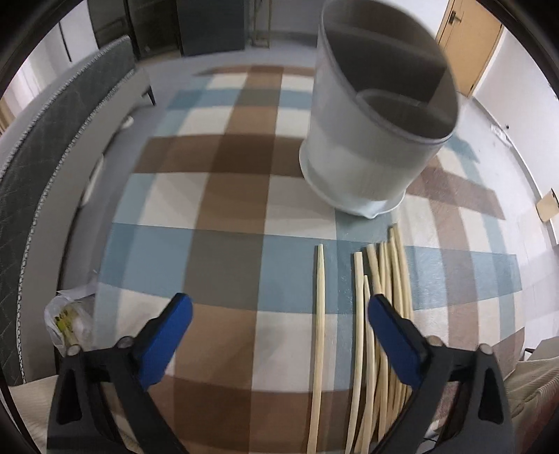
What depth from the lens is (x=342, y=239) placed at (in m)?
0.179

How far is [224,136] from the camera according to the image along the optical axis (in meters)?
0.222

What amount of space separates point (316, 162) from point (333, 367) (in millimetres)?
157

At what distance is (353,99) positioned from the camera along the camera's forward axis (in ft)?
0.283

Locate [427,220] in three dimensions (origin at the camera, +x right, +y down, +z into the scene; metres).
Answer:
(0.162, -0.019, 0.193)

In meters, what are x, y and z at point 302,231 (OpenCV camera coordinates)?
(0.019, -0.006, 0.180)

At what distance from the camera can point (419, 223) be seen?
191 millimetres

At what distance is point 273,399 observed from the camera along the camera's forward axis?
0.417 feet

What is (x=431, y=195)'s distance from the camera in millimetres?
208

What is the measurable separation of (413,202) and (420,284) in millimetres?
91

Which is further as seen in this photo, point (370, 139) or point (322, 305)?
point (322, 305)

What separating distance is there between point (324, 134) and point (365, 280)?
0.383 ft

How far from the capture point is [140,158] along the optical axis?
8.20 inches

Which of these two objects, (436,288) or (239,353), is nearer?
(239,353)

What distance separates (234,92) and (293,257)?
26.5cm

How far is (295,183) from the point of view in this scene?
20.0 cm

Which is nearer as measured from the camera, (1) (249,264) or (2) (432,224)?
(1) (249,264)
